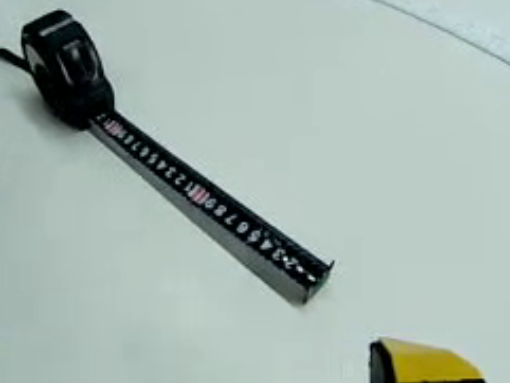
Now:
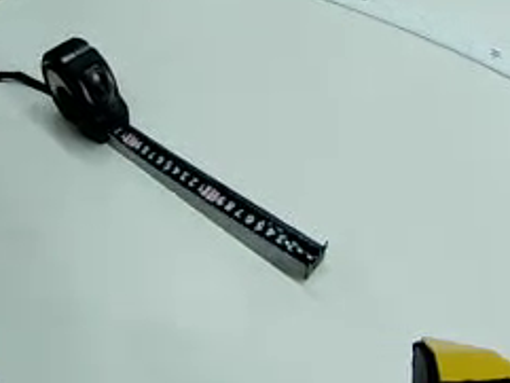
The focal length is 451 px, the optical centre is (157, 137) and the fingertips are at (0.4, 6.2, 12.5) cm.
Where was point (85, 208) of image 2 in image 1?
[61, 202]
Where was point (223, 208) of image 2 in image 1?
[212, 212]
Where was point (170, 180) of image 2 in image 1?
[154, 176]
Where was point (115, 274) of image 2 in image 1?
[82, 281]
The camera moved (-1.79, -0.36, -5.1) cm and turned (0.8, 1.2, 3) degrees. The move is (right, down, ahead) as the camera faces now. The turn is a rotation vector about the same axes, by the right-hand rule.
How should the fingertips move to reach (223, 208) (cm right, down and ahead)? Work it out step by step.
Match in image 1: (212, 212)
Lens distortion: small
With the camera's turn undone = (212, 212) rotated by (-0.8, -1.2, -3) degrees = (207, 216)
Disparity in x = 207 - 223 = -16 px
Pixels from centre = 207 - 157 = 50 px
Depth = (focal length * move right - pixels from centre * move ahead) / disparity = (451 * (-1.79) - 50 * (-5.1)) / (-16) = (-807.29 - (-255)) / (-16) = -552.29 / (-16) = 34.5 cm
Right of the camera = (x - centre x) * depth / focal length = (223 - 157) * 34.5 / 451 = 5.0 cm
Down from the camera = (y - centre y) * depth / focal length = (208 - 137) * 34.5 / 451 = 5.4 cm
From the fingertips = (right, down, depth) - fingertips = (5.0, 5.4, 34.5) - (0.4, 6.2, 12.5) = (4.6, -0.8, 22.0) cm
Between the fingers? no
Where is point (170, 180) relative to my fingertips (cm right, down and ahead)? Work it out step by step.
Match in image 1: (154, 176)
Lens distortion: small
With the camera's turn undone = (154, 176) rotated by (-0.8, -1.2, -3) degrees = (147, 183)
Disparity in x = 147 - 170 = -23 px
Pixels from centre = 147 - 157 = -10 px
Depth = (focal length * move right - pixels from centre * move ahead) / disparity = (451 * (-1.79) - (-10) * (-5.1)) / (-23) = (-807.29 - 51) / (-23) = -858.29 / (-23) = 37.3 cm
Right of the camera = (x - centre x) * depth / focal length = (170 - 157) * 37.3 / 451 = 1.1 cm
Down from the camera = (y - centre y) * depth / focal length = (180 - 137) * 37.3 / 451 = 3.6 cm
From the fingertips = (right, down, depth) - fingertips = (1.1, 3.6, 37.3) - (0.4, 6.2, 12.5) = (0.7, -2.6, 24.8) cm
Between the fingers? no
